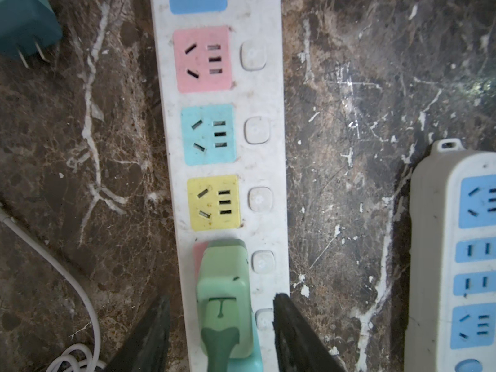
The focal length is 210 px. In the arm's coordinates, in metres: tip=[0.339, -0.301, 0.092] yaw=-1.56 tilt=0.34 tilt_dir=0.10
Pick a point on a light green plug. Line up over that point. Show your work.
Light green plug: at (223, 299)
Where the gripper would land: (220, 302)
Offset right in the image: about 0.001 m
Offset up in the image: about -0.001 m
Image right, in the arm's axes = (cos(yaw), sin(yaw)) = (cos(-1.56), sin(-1.56)) = (0.011, -1.000)
Image up, in the arm's axes = (-sin(yaw), cos(yaw)) = (1.000, 0.011)
Move = offset right * image right + offset up * image up = 0.001 * (0.011, -1.000) + (-0.001) * (1.000, 0.011) = (-0.001, -0.001) m
Target = tip + move = (0.339, -0.301) + (-0.001, -0.001) = (0.338, -0.302) m
Length of the move = sqrt((-0.001)^2 + (-0.001)^2) = 0.001 m
Lined up before the move (within 0.02 m)? 0.001 < 0.02, so yes
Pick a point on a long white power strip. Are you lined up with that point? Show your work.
Long white power strip: at (268, 96)
Where the gripper would land: (220, 302)
Offset right in the image: about 0.029 m
Offset up in the image: about 0.099 m
Image right, in the arm's axes = (cos(yaw), sin(yaw)) = (cos(-1.56), sin(-1.56)) = (0.011, -1.000)
Image up, in the arm's axes = (-sin(yaw), cos(yaw)) = (1.000, 0.011)
Move = offset right * image right + offset up * image up = 0.029 * (0.011, -1.000) + 0.099 * (1.000, 0.011) = (0.099, -0.028) m
Target = tip + move = (0.339, -0.301) + (0.099, -0.028) = (0.438, -0.329) m
Length of the move = sqrt(0.099^2 + (-0.028)^2) = 0.103 m
Lined up (within 0.02 m)? 0.103 >= 0.02, so no
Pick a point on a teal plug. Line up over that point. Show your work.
Teal plug: at (15, 26)
Where the gripper would land: (220, 302)
Offset right in the image: about -0.131 m
Offset up in the image: about 0.139 m
Image right, in the arm's axes = (cos(yaw), sin(yaw)) = (cos(-1.56), sin(-1.56)) = (0.011, -1.000)
Image up, in the arm's axes = (-sin(yaw), cos(yaw)) = (1.000, 0.011)
Move = offset right * image right + offset up * image up = -0.131 * (0.011, -1.000) + 0.139 * (1.000, 0.011) = (0.138, 0.133) m
Target = tip + move = (0.339, -0.301) + (0.138, 0.133) = (0.477, -0.168) m
Length of the move = sqrt(0.138^2 + 0.133^2) = 0.192 m
Lined up before the move (within 0.02 m)? 0.192 >= 0.02, so no
